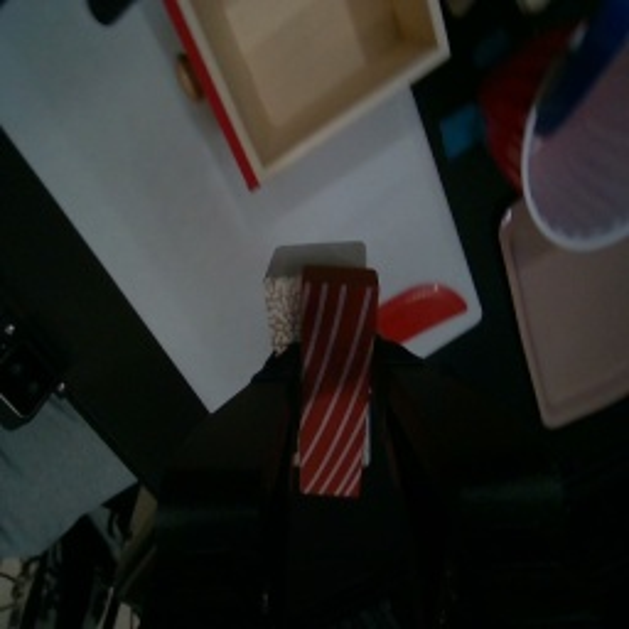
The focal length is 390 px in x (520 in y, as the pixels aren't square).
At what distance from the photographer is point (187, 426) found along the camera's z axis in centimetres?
36.3

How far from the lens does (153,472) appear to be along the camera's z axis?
38.2 centimetres
